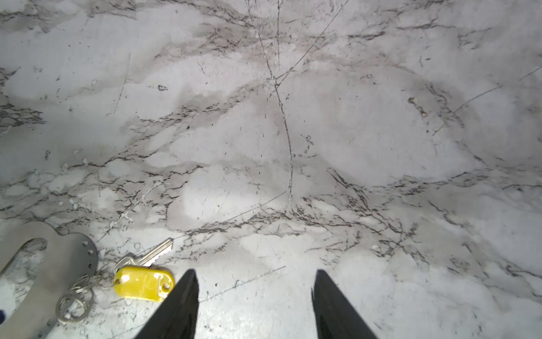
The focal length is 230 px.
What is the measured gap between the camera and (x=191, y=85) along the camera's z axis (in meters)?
0.19

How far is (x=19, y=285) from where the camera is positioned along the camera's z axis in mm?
183

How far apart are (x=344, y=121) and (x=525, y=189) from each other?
0.468ft

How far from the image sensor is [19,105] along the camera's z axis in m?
0.19

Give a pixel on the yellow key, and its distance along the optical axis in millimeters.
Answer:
[143,279], 180 millimeters

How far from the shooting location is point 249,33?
19.1 centimetres

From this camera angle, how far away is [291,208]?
185 mm

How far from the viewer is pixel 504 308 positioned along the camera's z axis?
0.600 ft

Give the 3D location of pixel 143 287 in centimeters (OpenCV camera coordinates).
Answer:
(-10.3, 8.8, 18.0)

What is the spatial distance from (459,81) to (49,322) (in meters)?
0.38

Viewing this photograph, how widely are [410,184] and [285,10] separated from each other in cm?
17.2

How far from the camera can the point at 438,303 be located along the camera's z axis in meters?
0.18

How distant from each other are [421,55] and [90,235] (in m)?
0.31

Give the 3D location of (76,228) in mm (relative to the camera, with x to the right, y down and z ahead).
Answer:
(-166, 47, 185)

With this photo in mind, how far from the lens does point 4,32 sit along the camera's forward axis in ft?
0.63
